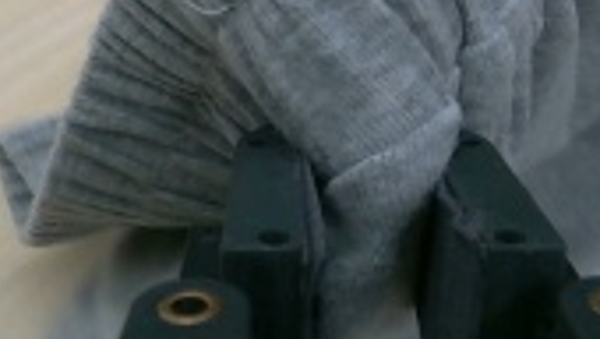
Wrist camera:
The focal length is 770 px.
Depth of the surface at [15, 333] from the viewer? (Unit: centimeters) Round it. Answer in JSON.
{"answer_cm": 20}
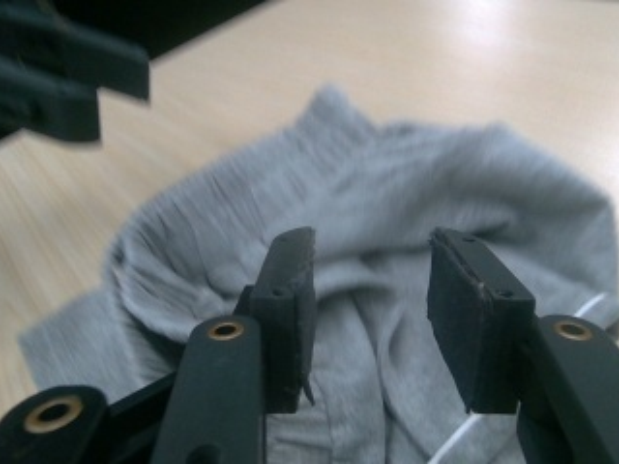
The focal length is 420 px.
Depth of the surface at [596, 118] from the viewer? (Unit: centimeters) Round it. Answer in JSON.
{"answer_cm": 27}
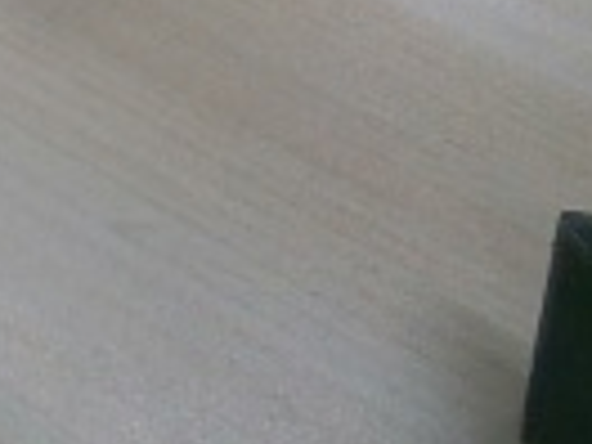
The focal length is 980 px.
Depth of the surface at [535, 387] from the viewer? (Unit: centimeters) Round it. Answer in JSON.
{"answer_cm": 11}
